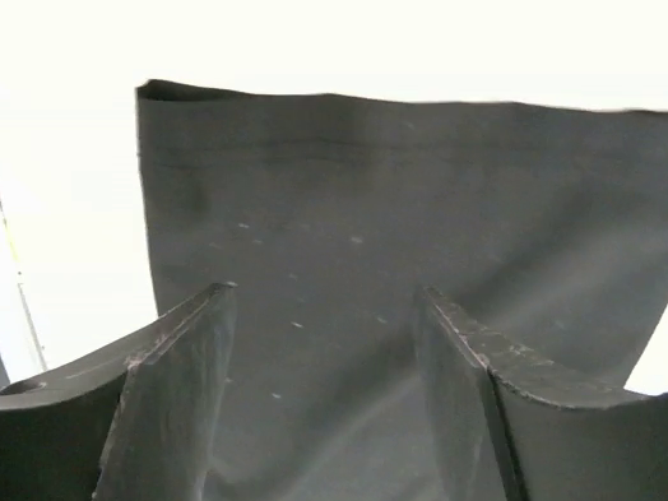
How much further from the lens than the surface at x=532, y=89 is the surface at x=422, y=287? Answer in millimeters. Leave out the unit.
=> 45
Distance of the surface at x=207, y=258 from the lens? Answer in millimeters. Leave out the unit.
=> 190
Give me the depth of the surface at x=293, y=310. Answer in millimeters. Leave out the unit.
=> 207
